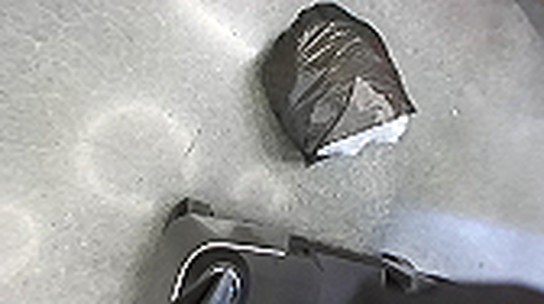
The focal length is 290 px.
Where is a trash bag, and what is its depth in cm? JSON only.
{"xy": [335, 85], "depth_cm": 58.7}
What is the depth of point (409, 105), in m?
0.631
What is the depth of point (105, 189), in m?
0.633
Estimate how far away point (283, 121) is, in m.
0.716
